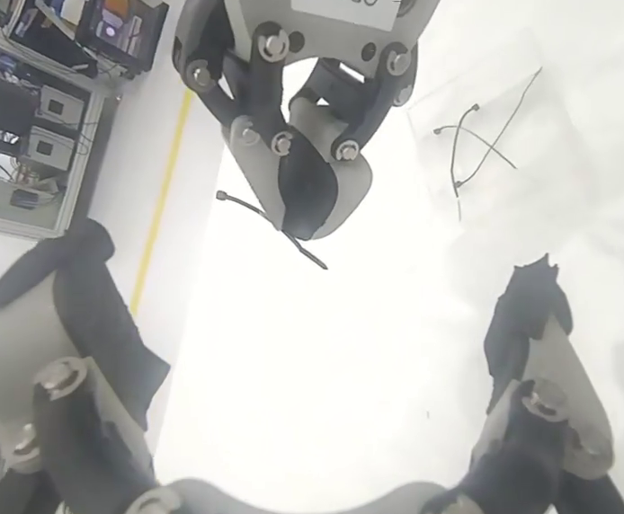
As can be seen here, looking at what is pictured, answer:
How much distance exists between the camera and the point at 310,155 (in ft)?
0.496

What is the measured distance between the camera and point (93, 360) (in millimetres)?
82

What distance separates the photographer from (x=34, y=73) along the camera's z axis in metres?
2.711

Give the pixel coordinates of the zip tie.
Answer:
(249,207)

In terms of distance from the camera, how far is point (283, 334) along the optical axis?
41.0cm

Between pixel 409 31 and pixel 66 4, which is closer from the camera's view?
pixel 409 31

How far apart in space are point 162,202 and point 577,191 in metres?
2.218

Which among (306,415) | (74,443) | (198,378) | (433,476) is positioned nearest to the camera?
(74,443)

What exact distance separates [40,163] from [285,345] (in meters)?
3.113

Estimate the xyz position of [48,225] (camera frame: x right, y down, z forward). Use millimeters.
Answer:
(-1894, -220, 2855)

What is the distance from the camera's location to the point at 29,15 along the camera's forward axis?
8.418 feet

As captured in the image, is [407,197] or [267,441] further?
[267,441]

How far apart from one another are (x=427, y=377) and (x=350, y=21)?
0.251m

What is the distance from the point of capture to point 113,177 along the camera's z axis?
2.797 meters

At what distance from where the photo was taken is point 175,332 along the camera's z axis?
185.8 centimetres

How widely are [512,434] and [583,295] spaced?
206mm

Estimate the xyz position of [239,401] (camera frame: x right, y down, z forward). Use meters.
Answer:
(-0.079, 0.157, 0.436)

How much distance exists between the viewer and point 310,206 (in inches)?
6.25
